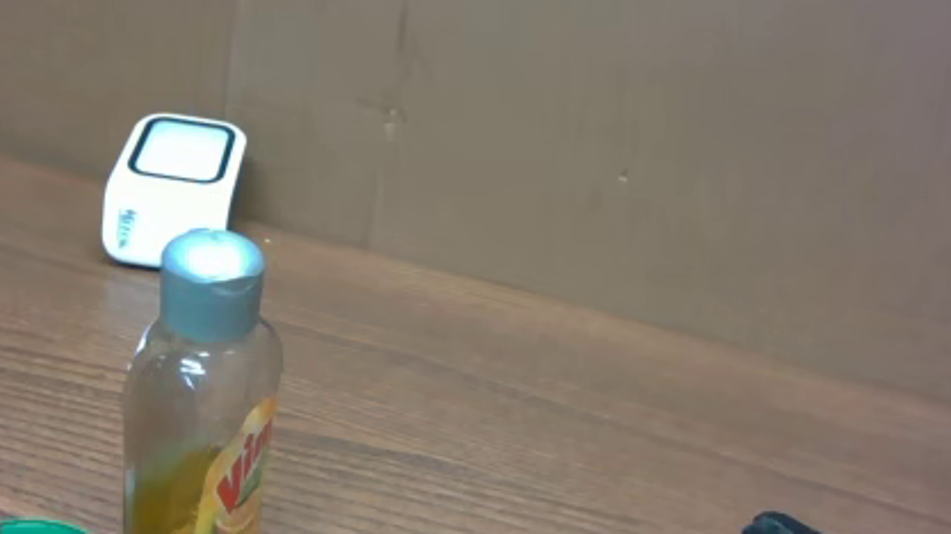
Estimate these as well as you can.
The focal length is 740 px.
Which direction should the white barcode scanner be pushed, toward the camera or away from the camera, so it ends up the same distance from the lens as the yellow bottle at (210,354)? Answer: Toward the camera
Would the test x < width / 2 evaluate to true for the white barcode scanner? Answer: Yes
